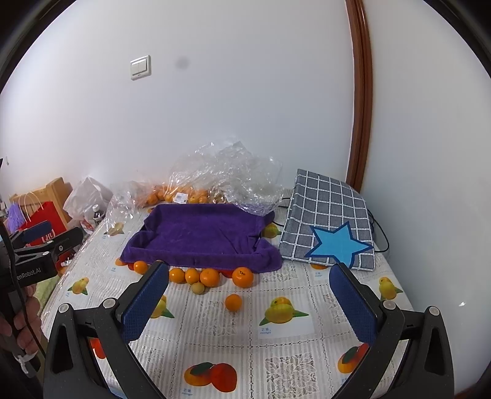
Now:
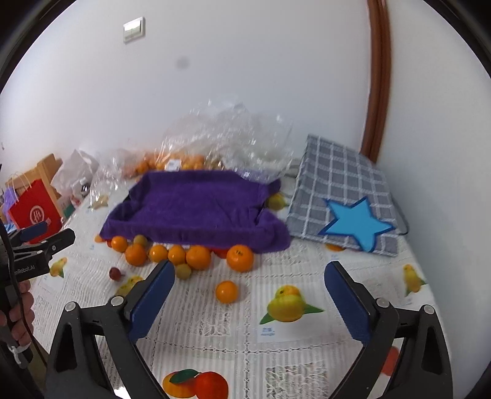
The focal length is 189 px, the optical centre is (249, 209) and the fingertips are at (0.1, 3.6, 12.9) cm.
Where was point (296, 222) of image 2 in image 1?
[287, 247]
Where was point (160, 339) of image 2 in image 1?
[181, 340]
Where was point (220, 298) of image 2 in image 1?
[228, 307]
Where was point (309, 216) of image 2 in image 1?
[298, 241]
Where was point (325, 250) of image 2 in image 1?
[310, 268]
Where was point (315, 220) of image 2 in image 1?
[302, 245]
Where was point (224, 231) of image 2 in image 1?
[229, 257]
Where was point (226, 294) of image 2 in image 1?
[233, 304]
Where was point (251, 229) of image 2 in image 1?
[251, 254]
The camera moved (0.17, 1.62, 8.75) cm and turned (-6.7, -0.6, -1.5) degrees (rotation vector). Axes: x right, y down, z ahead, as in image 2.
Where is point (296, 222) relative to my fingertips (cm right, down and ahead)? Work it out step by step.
Same point in image 1: (287, 247)
Lens distortion: small
Corrected for the turn = (287, 247) rotated by (6.7, 0.6, 1.5) degrees = (288, 225)
Parallax in x = 288 - 296 = -8 px, too small to triangulate
Estimated depth: about 33.8 cm
Right of the camera: about 8.7 cm
Down from the camera: about 2.5 cm
From the fingertips = (right, down, depth) - fingertips = (8.7, 2.5, 33.8) - (0.1, 3.6, 12.9) = (8.6, -1.1, 20.9) cm
Would closing now pinch that exact spot? no
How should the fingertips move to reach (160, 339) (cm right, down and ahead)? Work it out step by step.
Same point in image 1: (181, 340)
Lens distortion: significant, but it mostly cancels in the depth
Corrected for the turn = (181, 340) rotated by (6.7, 0.6, 1.5) degrees = (185, 308)
Parallax in y = 308 - 339 = -31 px
Pixels from centre = 308 - 209 = 99 px
Depth = (focal length * move down - pixels from centre * move ahead) / parallax = (189 * 1.62 - 99 * 8.75) / (-31) = (306.18 - 866.25) / (-31) = -560.07 / (-31) = 18.1 cm
Right of the camera: about -11.5 cm
Down from the camera: about 16.8 cm
From the fingertips = (right, down, depth) - fingertips = (-11.5, 16.8, 18.1) - (0.1, 3.6, 12.9) = (-11.6, 13.2, 5.2) cm
Would closing now pinch that exact spot? no
